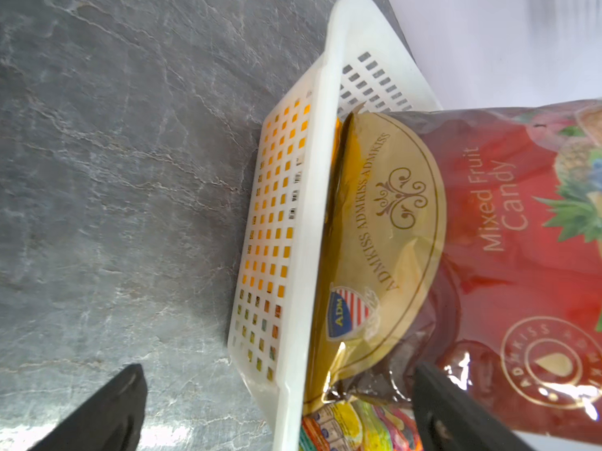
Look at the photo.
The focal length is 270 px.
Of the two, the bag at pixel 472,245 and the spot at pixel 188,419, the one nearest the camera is the bag at pixel 472,245.
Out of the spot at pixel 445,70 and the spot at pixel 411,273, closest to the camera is the spot at pixel 411,273.
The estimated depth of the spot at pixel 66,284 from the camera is 13.8 centimeters.
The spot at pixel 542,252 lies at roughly 12.9 centimeters from the camera.
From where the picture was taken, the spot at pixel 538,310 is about 12.3 centimeters away.
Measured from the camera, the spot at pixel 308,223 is 12.6 centimeters away.
